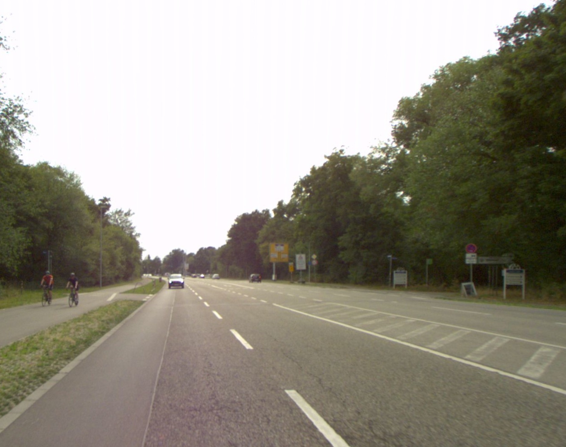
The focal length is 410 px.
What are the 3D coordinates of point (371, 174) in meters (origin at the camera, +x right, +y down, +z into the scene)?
(7.52, -4.31, 42.70)

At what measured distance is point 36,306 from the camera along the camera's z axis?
17967 millimetres

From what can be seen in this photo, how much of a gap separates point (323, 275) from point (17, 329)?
2103 inches

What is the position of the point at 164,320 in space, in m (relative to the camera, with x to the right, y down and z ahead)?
(-4.30, 3.46, 14.08)

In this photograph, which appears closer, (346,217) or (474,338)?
(474,338)

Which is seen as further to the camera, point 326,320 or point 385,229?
point 385,229

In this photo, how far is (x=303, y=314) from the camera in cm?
1677

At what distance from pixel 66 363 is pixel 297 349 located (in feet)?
15.9

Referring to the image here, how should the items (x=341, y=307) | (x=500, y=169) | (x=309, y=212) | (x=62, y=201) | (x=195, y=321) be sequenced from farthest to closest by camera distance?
(x=309, y=212)
(x=62, y=201)
(x=500, y=169)
(x=341, y=307)
(x=195, y=321)

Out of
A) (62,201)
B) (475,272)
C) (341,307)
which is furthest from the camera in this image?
(475,272)

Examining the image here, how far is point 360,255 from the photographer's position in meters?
48.6

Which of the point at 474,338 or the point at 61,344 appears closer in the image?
the point at 61,344

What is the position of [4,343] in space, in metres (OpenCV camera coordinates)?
(-6.86, 2.89, 8.64)

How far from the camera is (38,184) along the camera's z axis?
33331mm

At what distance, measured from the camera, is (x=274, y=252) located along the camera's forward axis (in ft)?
233

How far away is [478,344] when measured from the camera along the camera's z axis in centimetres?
1026

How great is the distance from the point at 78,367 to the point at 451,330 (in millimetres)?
9855

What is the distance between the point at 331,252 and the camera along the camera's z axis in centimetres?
6102

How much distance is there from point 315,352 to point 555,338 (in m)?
6.30

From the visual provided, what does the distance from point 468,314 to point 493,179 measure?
1274 cm

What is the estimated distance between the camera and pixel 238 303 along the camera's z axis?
2279 centimetres

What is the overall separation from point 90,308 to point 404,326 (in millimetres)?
13554

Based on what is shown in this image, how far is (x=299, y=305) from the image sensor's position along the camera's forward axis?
2161cm
